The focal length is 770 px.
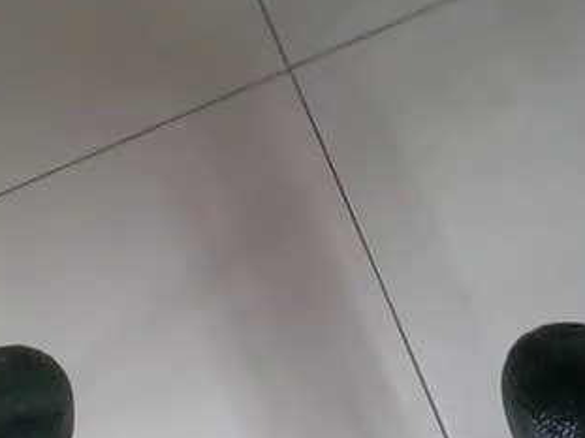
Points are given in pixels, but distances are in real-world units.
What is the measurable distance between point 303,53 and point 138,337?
29.5 cm

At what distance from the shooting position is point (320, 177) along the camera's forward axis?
67.4 centimetres

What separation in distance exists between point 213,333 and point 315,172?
16.6cm

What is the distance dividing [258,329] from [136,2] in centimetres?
36.0

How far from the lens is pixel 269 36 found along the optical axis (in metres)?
0.721

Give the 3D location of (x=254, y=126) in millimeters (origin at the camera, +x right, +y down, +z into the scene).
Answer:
(-35, -81, 693)

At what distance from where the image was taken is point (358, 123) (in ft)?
2.235

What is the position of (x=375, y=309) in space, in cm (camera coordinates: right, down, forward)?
(6.9, 7.7, 64.6)

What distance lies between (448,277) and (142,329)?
26.6 cm

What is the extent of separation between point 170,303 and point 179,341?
3.4 cm

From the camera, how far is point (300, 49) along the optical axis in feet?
2.330

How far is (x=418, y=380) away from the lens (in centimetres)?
63.2

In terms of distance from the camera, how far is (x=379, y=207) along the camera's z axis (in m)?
0.663

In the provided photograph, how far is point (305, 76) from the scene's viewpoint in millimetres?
699

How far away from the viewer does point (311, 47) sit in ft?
2.324

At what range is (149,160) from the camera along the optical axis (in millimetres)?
709

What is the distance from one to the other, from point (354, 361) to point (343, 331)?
0.027 metres

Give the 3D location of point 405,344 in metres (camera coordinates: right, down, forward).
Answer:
(0.093, 0.106, 0.638)
